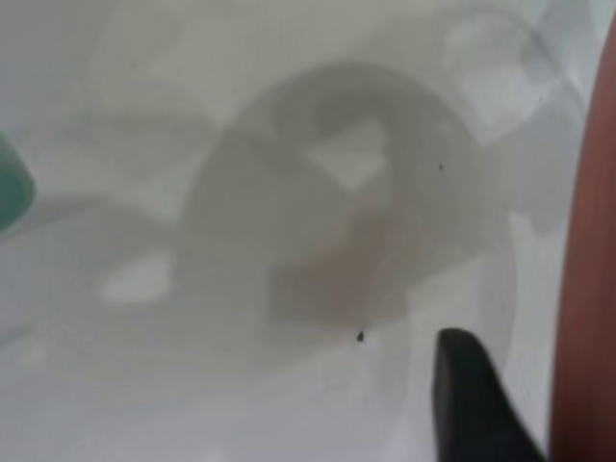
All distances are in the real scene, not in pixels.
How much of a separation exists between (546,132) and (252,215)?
177 millimetres

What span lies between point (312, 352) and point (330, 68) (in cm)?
13.0

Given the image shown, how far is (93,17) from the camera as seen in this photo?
0.747 ft

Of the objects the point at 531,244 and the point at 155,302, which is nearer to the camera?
the point at 155,302

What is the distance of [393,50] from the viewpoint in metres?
0.287

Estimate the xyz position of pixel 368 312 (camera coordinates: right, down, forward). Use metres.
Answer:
(0.025, 0.035, 0.275)

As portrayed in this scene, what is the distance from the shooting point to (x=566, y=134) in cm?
33.2

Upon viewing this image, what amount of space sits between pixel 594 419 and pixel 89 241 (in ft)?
0.588

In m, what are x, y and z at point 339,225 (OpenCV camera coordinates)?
(0.011, -0.006, 0.271)

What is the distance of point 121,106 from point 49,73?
2.7 centimetres

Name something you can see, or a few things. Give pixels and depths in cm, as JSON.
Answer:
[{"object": "table", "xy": [144, 144], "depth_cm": 23.4}]

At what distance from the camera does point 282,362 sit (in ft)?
0.837

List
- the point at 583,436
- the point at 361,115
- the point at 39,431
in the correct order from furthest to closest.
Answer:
the point at 361,115 → the point at 39,431 → the point at 583,436

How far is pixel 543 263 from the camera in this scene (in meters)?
0.323

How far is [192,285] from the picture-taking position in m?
0.240

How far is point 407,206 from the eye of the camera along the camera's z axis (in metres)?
0.287

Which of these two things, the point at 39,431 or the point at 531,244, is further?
the point at 531,244

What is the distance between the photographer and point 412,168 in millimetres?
289
